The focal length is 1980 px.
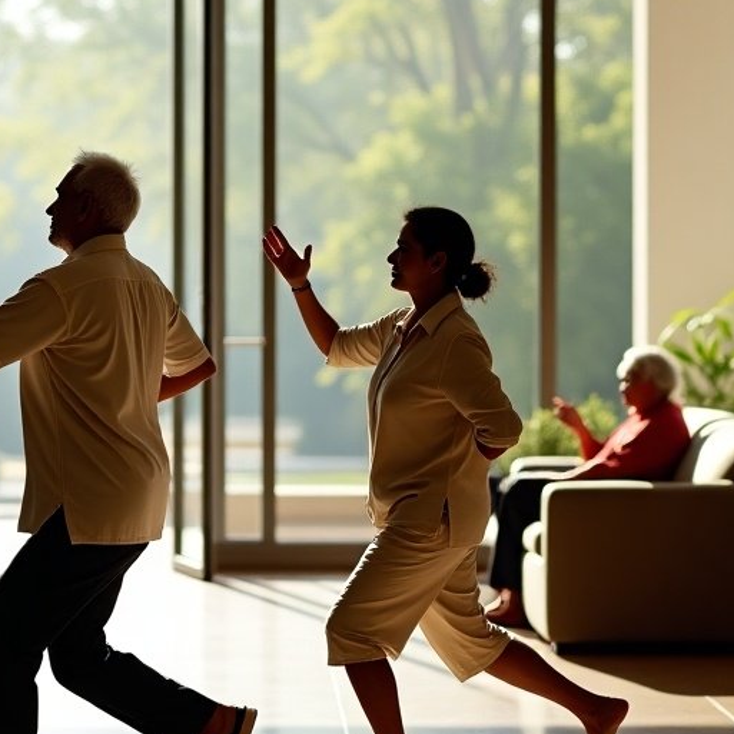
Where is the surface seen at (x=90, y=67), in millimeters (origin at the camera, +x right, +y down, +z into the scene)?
(-2785, -3018, 19864)

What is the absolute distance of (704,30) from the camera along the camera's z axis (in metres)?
11.3

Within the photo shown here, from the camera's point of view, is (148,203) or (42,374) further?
(148,203)

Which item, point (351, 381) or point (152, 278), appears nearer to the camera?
point (152, 278)

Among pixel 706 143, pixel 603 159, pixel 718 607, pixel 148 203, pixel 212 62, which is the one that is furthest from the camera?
pixel 148 203

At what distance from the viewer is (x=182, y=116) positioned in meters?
9.42

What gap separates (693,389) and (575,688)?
5374 mm

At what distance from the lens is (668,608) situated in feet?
22.6

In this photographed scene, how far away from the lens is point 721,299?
11.0 m

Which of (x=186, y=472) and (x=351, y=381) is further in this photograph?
(x=351, y=381)

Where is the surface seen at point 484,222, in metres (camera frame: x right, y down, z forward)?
(0.87, -1.08, 14.83)

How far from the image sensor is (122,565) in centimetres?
438

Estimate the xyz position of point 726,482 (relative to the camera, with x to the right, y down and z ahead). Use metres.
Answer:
(1.26, 0.41, 7.01)

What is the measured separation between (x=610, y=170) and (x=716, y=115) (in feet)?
9.41

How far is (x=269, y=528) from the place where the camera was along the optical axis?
30.8ft

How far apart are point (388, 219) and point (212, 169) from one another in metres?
7.18

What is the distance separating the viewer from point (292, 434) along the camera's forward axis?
15.5 meters

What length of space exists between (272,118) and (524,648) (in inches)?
196

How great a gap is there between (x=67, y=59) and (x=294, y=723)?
15.2 meters

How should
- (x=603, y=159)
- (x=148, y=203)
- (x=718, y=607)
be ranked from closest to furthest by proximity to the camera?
(x=718, y=607), (x=603, y=159), (x=148, y=203)

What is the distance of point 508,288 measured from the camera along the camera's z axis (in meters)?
14.6

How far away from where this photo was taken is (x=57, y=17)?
65.6 feet

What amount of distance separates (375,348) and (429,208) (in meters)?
0.35
